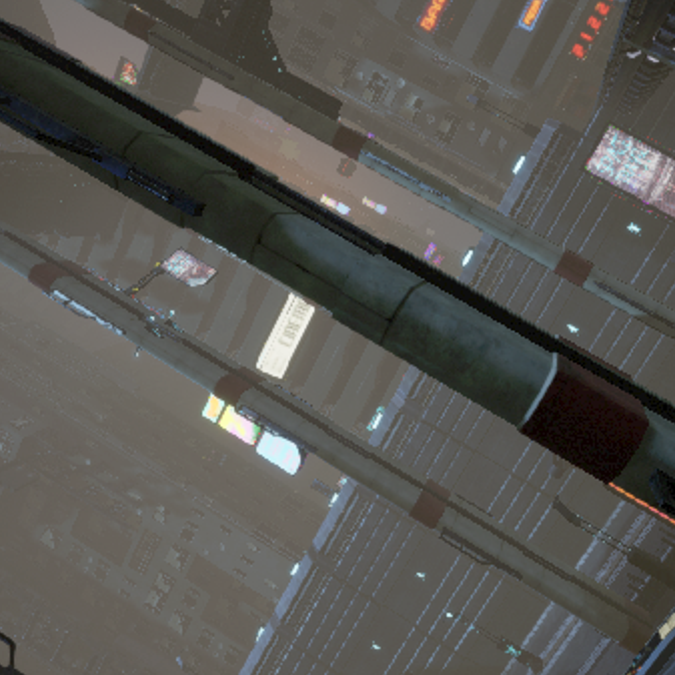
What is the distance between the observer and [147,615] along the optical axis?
65.8 m

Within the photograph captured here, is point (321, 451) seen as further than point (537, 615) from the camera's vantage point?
No

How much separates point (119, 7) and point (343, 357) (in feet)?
101

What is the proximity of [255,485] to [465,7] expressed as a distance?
48011 millimetres

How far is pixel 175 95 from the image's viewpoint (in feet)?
152

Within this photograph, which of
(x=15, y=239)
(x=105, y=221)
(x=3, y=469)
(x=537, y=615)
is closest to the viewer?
(x=15, y=239)

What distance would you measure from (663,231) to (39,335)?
2700 inches

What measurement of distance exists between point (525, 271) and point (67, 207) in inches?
1302

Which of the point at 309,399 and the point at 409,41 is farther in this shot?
the point at 309,399

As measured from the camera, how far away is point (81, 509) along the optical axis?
6609 cm

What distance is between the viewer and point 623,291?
66.6 ft

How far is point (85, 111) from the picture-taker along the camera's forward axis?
7.76 meters

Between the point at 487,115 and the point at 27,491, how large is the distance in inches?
2184

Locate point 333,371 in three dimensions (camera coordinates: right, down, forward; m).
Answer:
(0.09, 2.60, 51.19)

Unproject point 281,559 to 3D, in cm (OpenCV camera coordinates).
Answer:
(-446, 1978, 5948)

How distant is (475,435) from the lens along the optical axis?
119 ft

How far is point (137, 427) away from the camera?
6932 cm

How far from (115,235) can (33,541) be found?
33.1 metres

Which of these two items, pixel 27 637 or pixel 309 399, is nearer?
pixel 309 399

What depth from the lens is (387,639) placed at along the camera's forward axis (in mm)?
41031

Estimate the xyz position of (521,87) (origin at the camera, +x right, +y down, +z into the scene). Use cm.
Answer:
(1311, -1764, 4301)

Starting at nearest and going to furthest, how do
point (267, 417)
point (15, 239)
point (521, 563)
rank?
1. point (521, 563)
2. point (267, 417)
3. point (15, 239)

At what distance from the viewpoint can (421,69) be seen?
45183 mm
